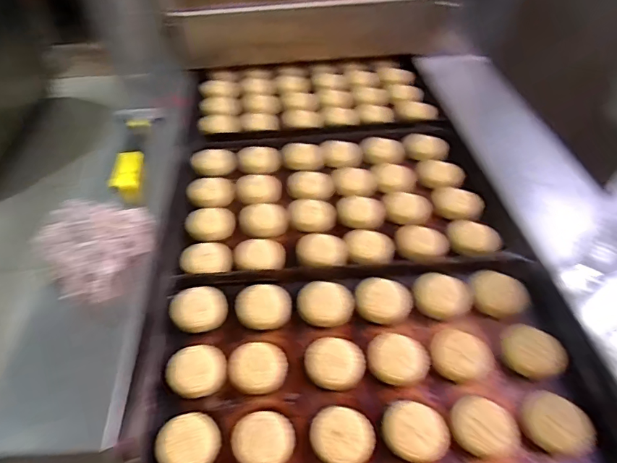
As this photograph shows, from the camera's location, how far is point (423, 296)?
2.225ft

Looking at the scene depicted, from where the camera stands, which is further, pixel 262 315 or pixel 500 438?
pixel 262 315

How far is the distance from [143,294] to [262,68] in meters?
0.809

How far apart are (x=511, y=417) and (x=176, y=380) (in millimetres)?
445

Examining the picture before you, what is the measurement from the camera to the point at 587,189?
824mm

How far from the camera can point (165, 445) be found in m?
0.528

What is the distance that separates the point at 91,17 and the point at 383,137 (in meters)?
0.869

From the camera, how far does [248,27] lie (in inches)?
43.92

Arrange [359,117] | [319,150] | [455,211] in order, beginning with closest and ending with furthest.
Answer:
[455,211]
[319,150]
[359,117]

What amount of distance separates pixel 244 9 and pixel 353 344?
0.894 m

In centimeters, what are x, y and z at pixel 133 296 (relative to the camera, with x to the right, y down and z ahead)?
(-27.8, 10.4, 66.3)

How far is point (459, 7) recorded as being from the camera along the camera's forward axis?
3.777ft

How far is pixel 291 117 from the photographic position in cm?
106.3

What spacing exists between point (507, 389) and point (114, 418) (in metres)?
0.524

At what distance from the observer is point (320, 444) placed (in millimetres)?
545

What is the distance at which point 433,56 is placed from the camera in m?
1.216

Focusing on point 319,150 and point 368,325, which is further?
point 319,150

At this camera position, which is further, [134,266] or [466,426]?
[134,266]

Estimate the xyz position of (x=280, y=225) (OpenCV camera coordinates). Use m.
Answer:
(-0.055, -0.011, 0.810)

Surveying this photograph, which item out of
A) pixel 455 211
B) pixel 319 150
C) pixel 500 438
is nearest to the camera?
pixel 500 438

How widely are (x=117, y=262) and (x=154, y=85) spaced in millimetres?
771

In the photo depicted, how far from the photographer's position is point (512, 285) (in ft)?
2.267

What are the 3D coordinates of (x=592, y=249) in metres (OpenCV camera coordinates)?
(0.420, 0.026, 0.676)
